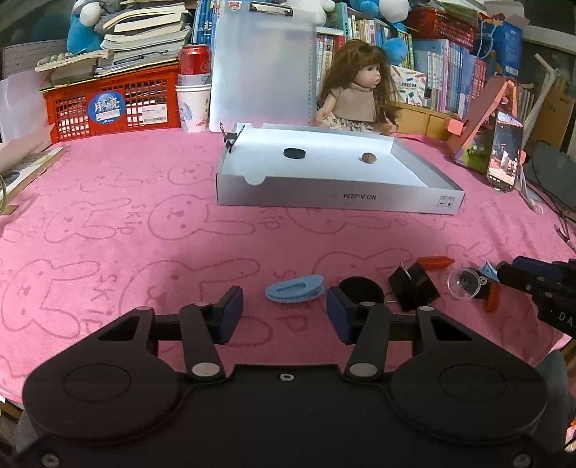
> Direction check: does moving the orange-red cap at <434, 260> to the light blue clip at <294, 287> mean going left or right in the image?
left
> Which horizontal direction does the pink rabbit-print cloth at <108, 223> take toward the light blue clip at <294, 287> in this image, right or left?
right
> If someone dragged the black binder clip at <412, 284> to the shallow white box at <335, 196>, would that drag bring the object closer to the camera or farther from it?
farther
> In the photo, is the orange-red cap at <434, 260> further right or further left than the black disc?
right
> how far and which way, in camera directions (left/right, up/down, forward/back), is the orange-red cap at <434, 260> from the black binder clip at <412, 284>? Answer in metres. Count right and down and forward as positive.
[0.043, -0.011, 0.040]
